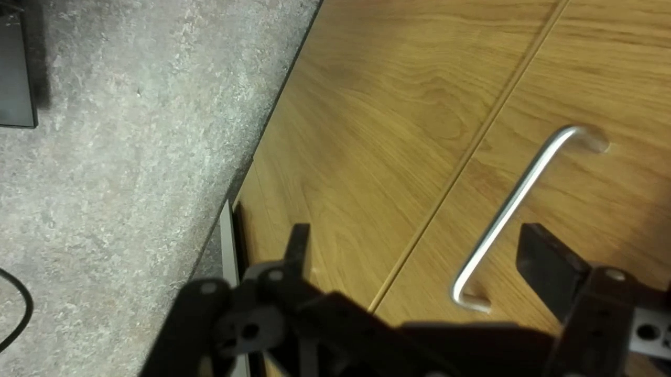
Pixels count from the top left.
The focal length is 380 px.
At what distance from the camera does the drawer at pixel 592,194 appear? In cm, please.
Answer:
19.3
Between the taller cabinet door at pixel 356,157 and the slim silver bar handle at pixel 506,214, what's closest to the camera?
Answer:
slim silver bar handle
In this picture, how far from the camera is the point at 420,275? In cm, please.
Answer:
27.6
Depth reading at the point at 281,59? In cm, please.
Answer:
86.4
